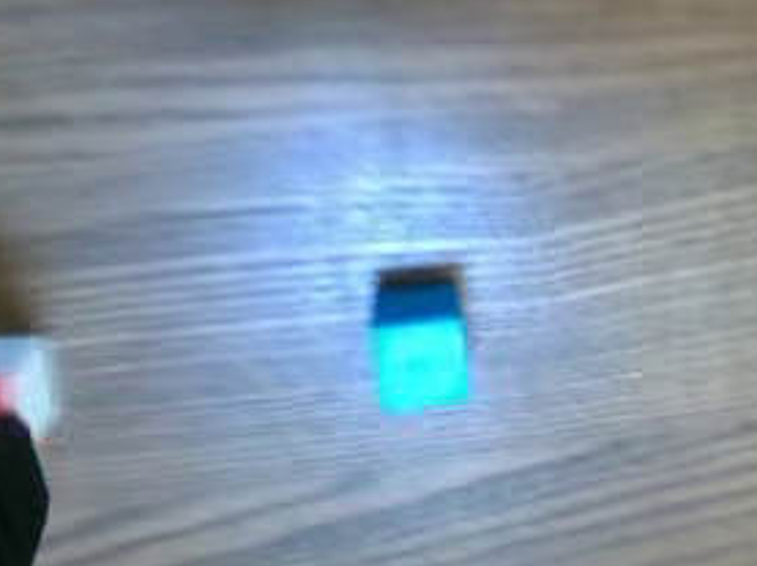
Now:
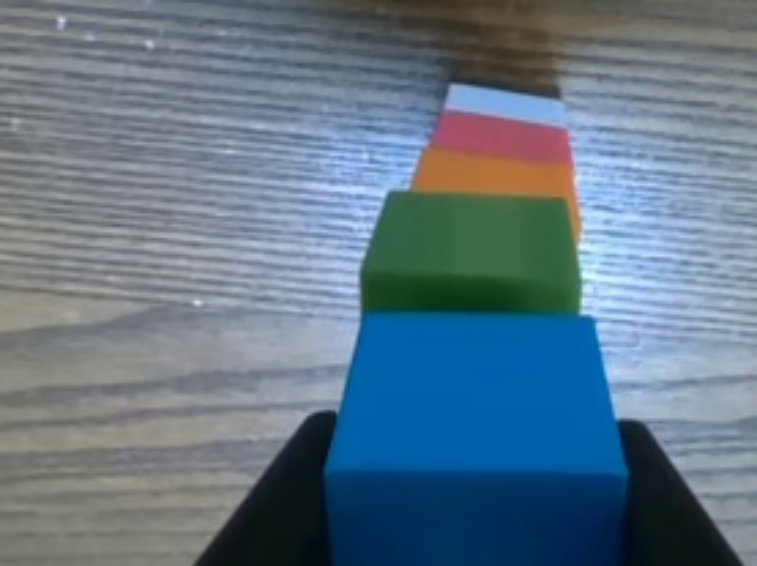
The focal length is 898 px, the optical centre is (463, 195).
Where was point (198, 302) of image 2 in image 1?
out of view
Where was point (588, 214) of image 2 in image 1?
[86, 417]
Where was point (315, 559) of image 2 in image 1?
on the gripper
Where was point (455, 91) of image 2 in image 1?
out of view
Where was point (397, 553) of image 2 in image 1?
on the gripper
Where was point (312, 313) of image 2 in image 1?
out of view
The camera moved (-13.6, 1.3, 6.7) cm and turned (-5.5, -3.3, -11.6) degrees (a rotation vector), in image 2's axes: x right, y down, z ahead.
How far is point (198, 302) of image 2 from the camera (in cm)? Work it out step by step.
Match in image 1: out of view, so can't triangulate
Depth by eye ≈ 22.4 cm
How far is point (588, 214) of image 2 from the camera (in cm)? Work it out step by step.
Match in image 1: (86, 417)
Lens distortion: small
With the camera's turn undone = (86, 417) rotated by (5.5, 3.3, 11.6) degrees = (123, 252)
Shift in x = 123 - 588 = -465 px
Pixels from centre = 123 - 463 = -340 px
Depth = (focal length * move right - pixels from centre * move ahead) / shift = (898 * (-13.6) - (-340) * 6.7) / (-465) = (-12212.8 - (-2278)) / (-465) = -9934.8 / (-465) = 21.4 cm
